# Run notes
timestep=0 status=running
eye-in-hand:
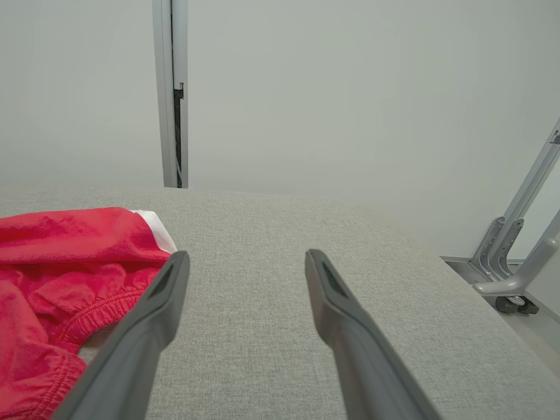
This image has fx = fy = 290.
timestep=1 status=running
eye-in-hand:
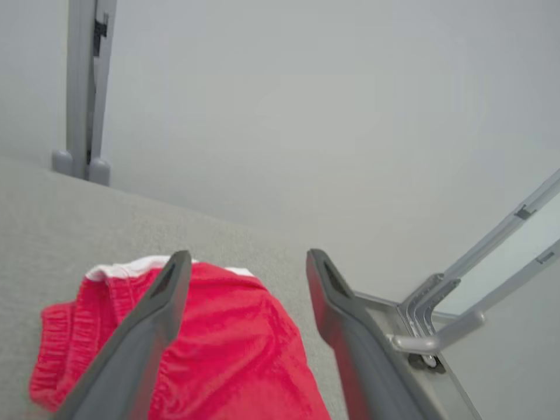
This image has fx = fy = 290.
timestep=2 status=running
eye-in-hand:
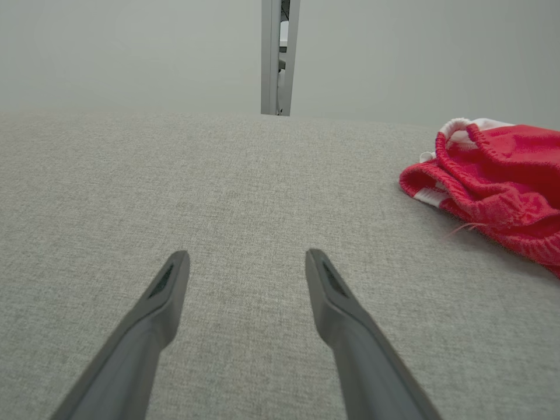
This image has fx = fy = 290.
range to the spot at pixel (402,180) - 21.4 cm.
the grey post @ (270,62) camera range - 48.5 cm.
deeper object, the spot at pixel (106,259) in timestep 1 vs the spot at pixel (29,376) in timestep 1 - The spot at pixel (106,259) in timestep 1.
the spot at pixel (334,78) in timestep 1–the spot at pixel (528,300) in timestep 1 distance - 66.1 cm.
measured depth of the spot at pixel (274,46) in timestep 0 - 55.7 cm.
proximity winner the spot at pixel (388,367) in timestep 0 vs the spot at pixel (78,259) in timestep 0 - The spot at pixel (388,367) in timestep 0.
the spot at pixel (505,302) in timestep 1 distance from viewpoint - 73.2 cm.
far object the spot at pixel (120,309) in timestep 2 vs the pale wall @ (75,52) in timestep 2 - The pale wall @ (75,52) in timestep 2.
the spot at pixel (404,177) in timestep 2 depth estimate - 21.0 cm.
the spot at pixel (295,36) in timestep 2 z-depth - 46.4 cm.
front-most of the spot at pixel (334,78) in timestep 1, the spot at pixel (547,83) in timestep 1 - The spot at pixel (334,78) in timestep 1.
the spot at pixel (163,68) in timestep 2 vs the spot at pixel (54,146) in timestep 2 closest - The spot at pixel (54,146) in timestep 2.
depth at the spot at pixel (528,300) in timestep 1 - 69.2 cm.
